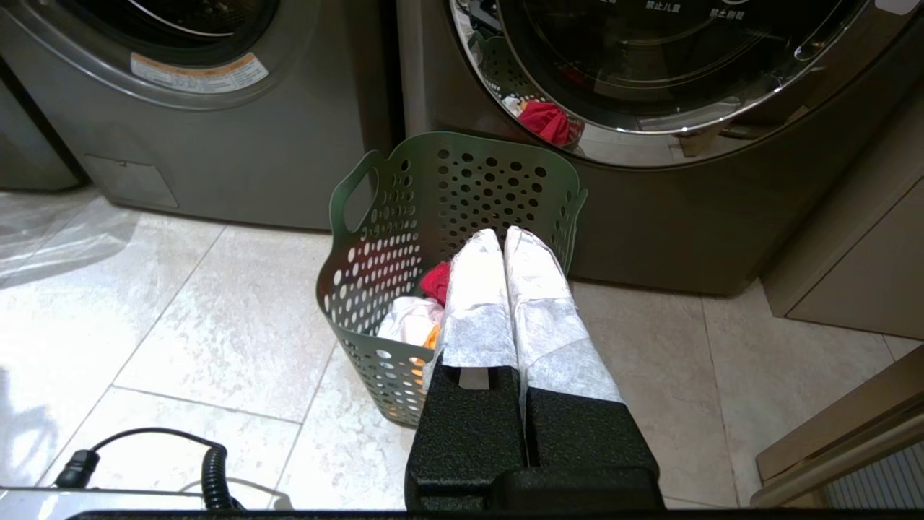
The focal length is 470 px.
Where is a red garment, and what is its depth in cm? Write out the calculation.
Location: (543, 118)
Endpoints: (526, 105), (568, 135)
Size in the image = √((568 − 526)² + (135 − 105)²) = 52 px
Actual size ≈ 7.6 cm
Distance from the camera = focal length × actual size ÷ size in the image = 470 × 7.6 ÷ 52 = 68.7 cm
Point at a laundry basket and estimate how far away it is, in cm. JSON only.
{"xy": [463, 185], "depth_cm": 78.2}
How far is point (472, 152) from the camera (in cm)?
73.8
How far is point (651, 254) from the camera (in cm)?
84.6
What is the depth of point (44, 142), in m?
0.951
